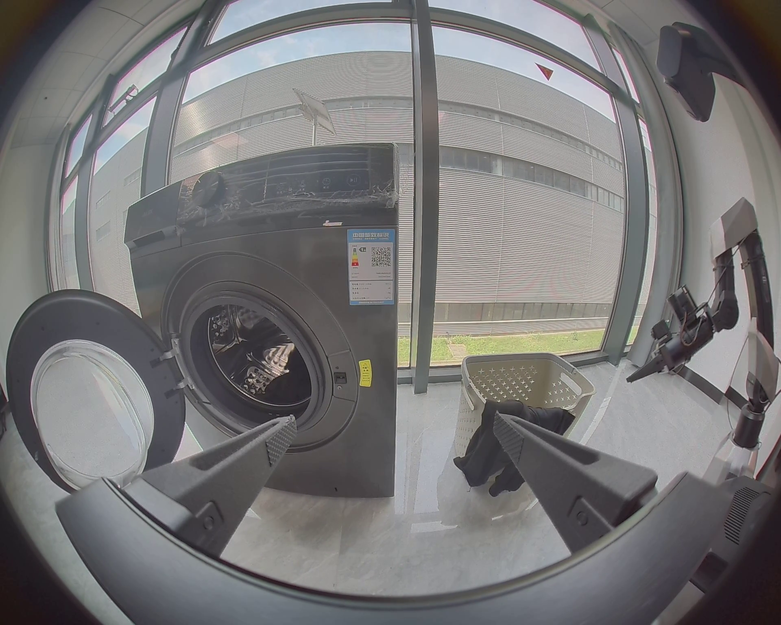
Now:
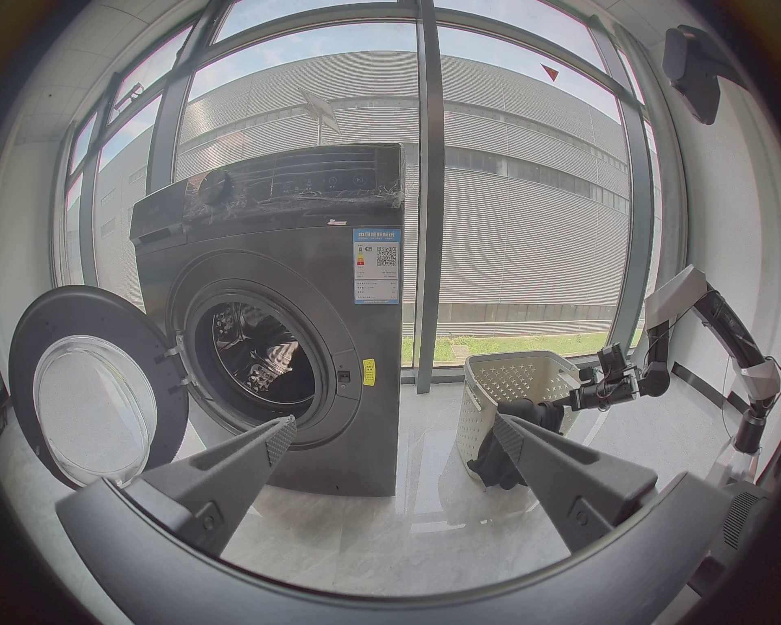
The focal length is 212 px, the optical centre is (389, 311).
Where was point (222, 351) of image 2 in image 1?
[218, 354]
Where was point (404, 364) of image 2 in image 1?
[401, 364]
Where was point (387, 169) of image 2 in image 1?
[380, 169]
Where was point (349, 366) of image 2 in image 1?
[345, 367]
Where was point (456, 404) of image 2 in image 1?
[454, 404]
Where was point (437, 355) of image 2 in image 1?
[434, 354]
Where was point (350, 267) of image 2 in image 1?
[345, 268]
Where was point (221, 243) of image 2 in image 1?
[215, 245]
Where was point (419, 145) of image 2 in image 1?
[414, 145]
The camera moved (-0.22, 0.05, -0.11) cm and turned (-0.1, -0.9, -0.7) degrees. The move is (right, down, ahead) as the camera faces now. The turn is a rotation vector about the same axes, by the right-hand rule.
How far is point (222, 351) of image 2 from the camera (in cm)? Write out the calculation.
In image 1: (218, 354)
Lens distortion: too large to triangulate
Depth by eye ≈ 45.4 cm
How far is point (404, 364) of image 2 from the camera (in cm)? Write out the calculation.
In image 1: (401, 364)
Lens distortion: small
With the camera's turn undone = (401, 364) rotated by (0.1, 0.9, 0.7) degrees = (404, 364)
Disparity in x = 404 − 404 = 0 px, too small to triangulate
Depth by eye ≈ 112.8 cm
